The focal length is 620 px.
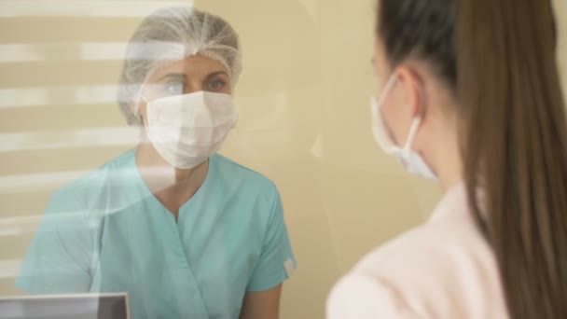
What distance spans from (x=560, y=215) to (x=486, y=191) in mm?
84

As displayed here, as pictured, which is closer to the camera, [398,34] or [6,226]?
[398,34]

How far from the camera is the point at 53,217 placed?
1.24 meters

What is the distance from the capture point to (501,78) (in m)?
0.62

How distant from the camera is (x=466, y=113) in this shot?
63 centimetres

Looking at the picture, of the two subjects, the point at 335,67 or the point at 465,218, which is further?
the point at 335,67

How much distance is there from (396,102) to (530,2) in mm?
198

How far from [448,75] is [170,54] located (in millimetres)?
645

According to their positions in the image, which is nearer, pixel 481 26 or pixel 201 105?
pixel 481 26

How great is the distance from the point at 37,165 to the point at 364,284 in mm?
854

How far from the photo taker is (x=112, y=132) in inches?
48.2

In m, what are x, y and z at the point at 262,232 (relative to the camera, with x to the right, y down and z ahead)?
(-0.04, 0.15, 1.25)

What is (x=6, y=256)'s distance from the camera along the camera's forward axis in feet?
4.16

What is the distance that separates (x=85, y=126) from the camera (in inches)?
48.1

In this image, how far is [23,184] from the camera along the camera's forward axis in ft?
4.09

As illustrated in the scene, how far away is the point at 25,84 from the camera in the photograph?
124 centimetres

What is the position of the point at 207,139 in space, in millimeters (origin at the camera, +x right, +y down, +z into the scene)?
(-147, -39, 1210)

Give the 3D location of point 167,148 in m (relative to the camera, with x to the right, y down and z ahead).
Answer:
(-0.23, -0.02, 1.21)

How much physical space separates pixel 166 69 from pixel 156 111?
8 centimetres

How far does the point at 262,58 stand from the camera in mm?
1230

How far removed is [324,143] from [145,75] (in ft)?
1.23
